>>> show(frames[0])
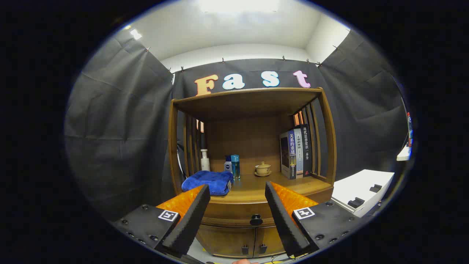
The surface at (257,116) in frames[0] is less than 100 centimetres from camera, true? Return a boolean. true
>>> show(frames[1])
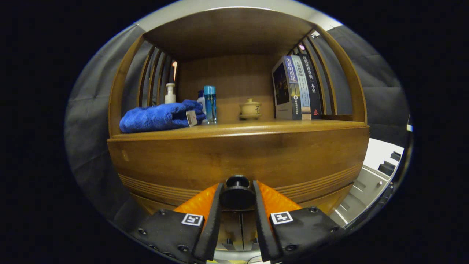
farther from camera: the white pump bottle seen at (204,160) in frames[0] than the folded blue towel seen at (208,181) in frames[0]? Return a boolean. true
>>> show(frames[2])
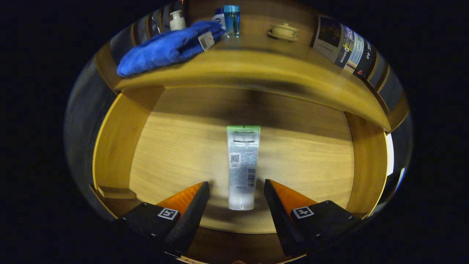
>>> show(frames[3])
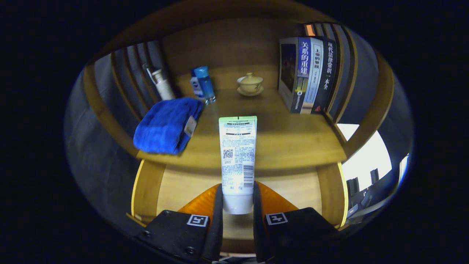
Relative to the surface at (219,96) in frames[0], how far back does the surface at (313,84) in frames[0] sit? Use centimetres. 73.8 centimetres
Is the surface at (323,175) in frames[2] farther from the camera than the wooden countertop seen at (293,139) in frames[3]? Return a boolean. false
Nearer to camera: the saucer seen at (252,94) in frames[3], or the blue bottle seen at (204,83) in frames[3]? the blue bottle
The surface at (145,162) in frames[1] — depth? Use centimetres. 15.0 centimetres
